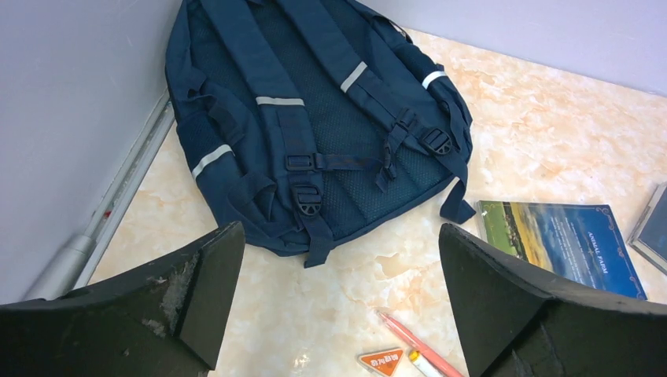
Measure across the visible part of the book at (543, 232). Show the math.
Actual size ≈ 22.0 cm
Endpoints: (477, 216), (627, 253)
Apparent size = √((627 − 477)² + (253 − 216)²) = 154 px
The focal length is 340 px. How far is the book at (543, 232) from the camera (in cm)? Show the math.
Distance = focal length × actual size / apparent size = 340 × 22.0 / 154 = 48.6 cm
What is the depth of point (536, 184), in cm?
50.9
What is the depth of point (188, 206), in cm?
41.1
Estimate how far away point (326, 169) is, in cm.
39.5
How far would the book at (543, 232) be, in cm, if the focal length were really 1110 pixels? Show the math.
Distance = focal length × actual size / apparent size = 1110 × 22.0 / 154 = 158.6 cm
